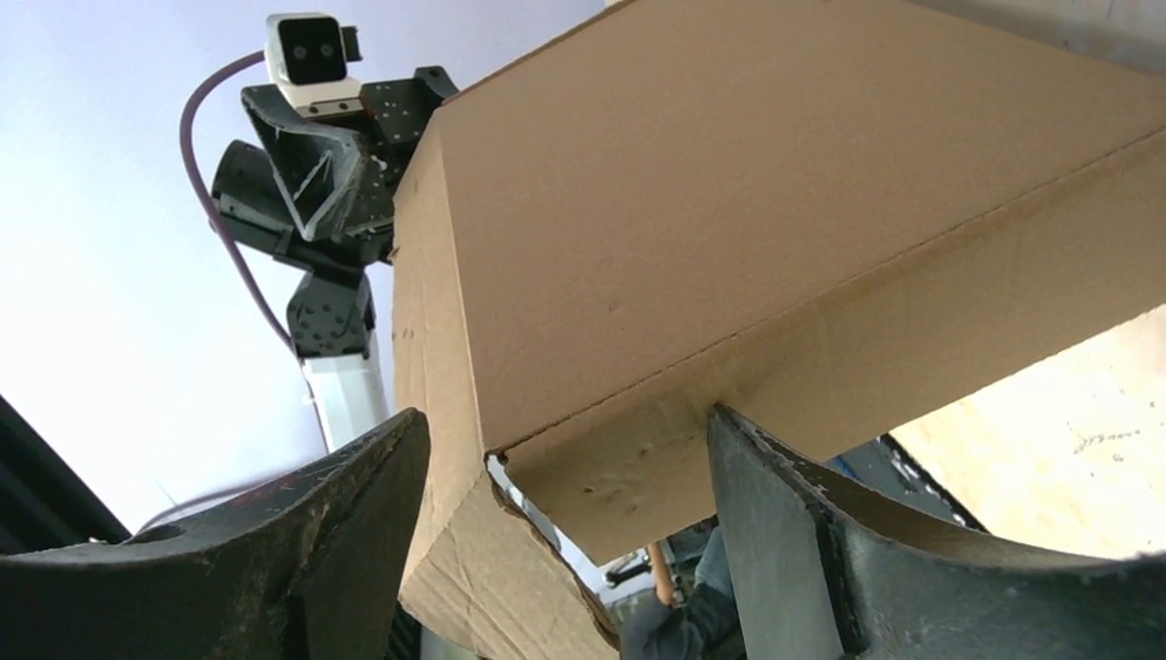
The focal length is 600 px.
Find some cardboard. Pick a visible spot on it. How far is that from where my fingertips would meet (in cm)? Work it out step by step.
Where the fingertips would meet: at (567, 416), depth ≈ 14.9 cm
Cardboard: at (791, 209), depth ≈ 15.9 cm
Ahead = object depth - fingertip depth = 15.9 - 14.9 = 1.0 cm
Right of the fingertips ≈ 6.0 cm
Down from the fingertips ≈ -5.4 cm
Distance = √(ahead² + right² + down²) = √(1.0² + 6.0² + (-5.4)²) = 8.1 cm
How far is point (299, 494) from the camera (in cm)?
8.8
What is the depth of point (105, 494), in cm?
90.1
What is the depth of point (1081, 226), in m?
0.137
